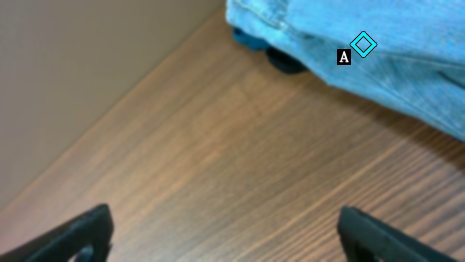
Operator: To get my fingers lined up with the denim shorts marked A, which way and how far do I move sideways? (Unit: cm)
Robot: right 10.6 cm
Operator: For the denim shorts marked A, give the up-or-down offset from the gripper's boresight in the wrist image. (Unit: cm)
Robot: up 5.6 cm
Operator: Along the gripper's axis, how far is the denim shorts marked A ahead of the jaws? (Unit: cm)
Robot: about 12.7 cm
